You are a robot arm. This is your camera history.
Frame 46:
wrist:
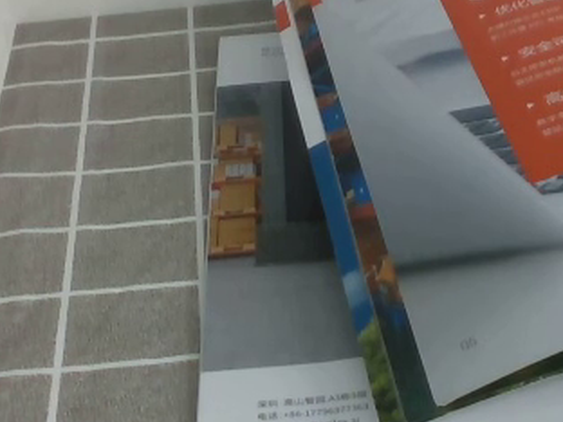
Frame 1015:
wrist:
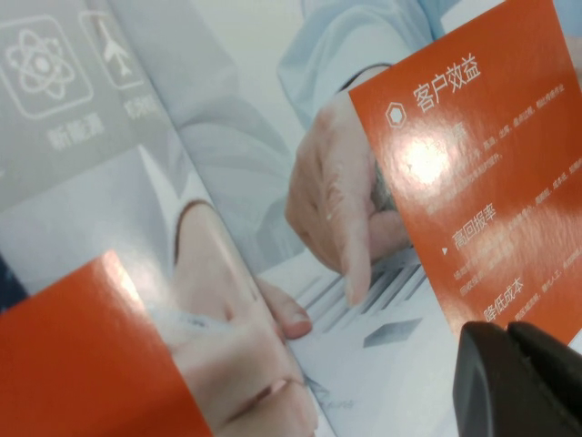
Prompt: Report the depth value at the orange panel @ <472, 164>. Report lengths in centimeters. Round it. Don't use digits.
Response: nineteen centimetres

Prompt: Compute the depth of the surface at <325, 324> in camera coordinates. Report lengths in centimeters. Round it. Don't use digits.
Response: sixteen centimetres

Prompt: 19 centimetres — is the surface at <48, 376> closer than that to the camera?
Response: yes

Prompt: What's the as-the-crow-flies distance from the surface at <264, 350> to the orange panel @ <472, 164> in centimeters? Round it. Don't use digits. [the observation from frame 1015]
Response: ten centimetres

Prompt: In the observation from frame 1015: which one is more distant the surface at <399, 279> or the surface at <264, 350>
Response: the surface at <399, 279>

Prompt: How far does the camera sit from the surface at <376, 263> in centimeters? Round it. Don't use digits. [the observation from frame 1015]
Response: seventeen centimetres

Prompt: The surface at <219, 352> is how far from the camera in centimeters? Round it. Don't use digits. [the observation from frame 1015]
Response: twelve centimetres

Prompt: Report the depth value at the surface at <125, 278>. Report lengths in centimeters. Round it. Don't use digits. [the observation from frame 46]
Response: thirty-seven centimetres

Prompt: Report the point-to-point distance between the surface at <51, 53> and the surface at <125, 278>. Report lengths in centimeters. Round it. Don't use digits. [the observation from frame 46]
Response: eighteen centimetres

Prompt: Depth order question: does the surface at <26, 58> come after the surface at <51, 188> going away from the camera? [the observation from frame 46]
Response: yes

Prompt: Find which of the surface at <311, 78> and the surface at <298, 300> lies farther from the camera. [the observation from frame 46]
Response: the surface at <311, 78>

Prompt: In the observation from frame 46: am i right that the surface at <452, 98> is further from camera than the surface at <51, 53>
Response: no

